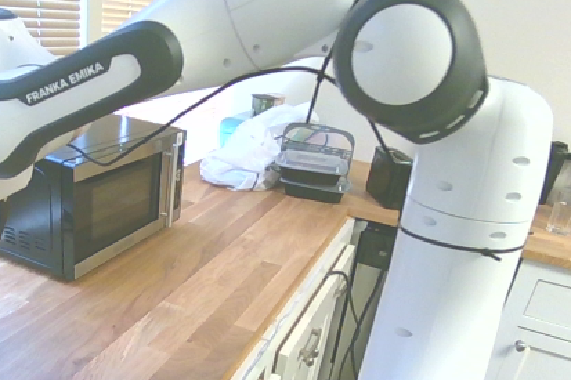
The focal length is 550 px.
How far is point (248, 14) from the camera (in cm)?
45.9
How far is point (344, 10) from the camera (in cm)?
45.1
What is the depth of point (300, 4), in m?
0.447
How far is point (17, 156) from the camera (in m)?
0.528
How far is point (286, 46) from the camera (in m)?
0.476
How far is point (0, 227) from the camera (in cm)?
79.9
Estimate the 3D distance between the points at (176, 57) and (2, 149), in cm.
19.0
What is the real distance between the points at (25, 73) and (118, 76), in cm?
14.1
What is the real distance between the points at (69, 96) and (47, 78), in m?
0.024
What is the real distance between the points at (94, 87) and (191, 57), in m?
0.090
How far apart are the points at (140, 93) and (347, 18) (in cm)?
18.8
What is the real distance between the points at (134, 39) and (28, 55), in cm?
18.4
